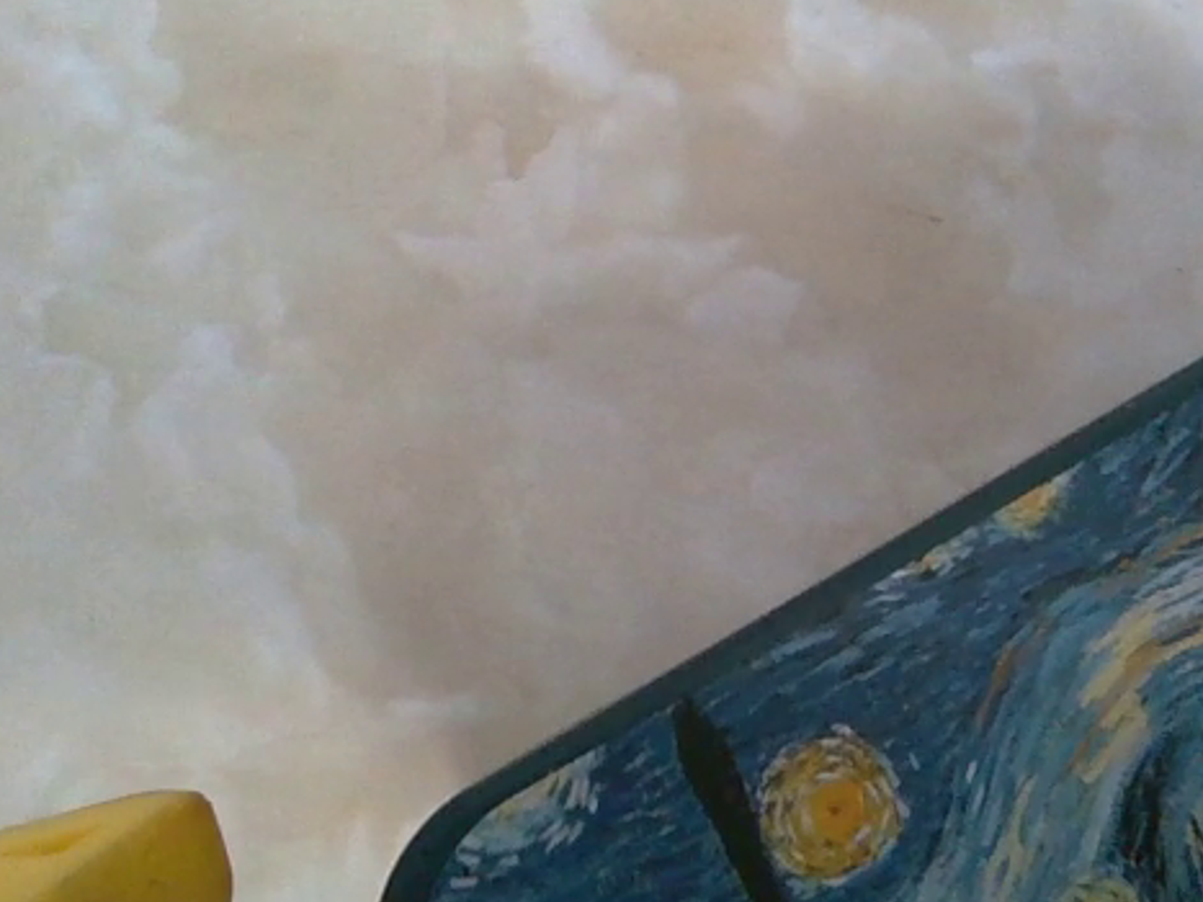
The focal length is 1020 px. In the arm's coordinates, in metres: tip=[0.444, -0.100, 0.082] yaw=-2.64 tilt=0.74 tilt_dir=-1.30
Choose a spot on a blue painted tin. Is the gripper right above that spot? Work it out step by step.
Blue painted tin: pixel (1152, 704)
Where the gripper would land: (730, 852)
Error right in the image ≈ 0.039 m
Error up in the image ≈ 0.014 m
Image right, in the arm's axes = (cos(yaw), sin(yaw)) = (cos(-2.64), sin(-2.64)) = (-0.877, -0.481)
Image up, in the arm's axes = (-sin(yaw), cos(yaw)) = (0.481, -0.877)
Move = error right × image right + error up × image up = 0.039 × (-0.877, -0.481) + 0.014 × (0.481, -0.877) = (-0.027, -0.031) m
Goal = tip + move = (0.444, -0.100) + (-0.027, -0.031) = (0.417, -0.131) m
Length of the move = √((-0.027)² + (-0.031)²) = 0.041 m
Lined up (within 0.02 m)? 0.041 ≥ 0.02, so no
